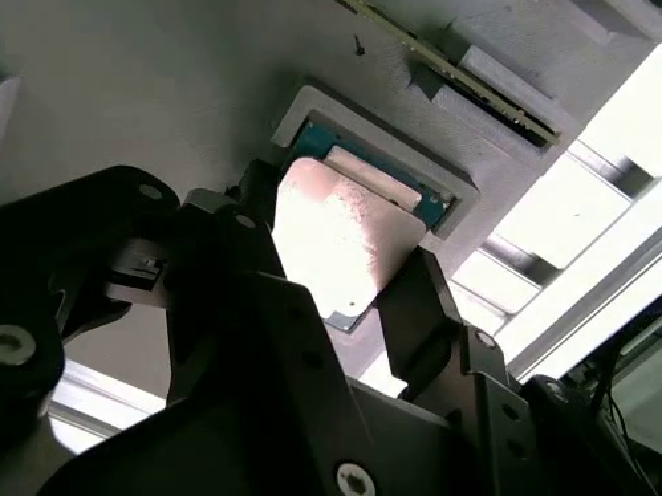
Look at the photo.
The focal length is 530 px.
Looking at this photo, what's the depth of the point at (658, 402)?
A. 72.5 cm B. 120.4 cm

B

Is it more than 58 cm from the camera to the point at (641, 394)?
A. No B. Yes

B

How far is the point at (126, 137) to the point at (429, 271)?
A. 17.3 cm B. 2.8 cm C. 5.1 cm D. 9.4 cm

D

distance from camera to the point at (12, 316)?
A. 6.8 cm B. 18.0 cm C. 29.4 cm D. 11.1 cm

A

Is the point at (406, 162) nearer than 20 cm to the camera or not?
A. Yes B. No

A

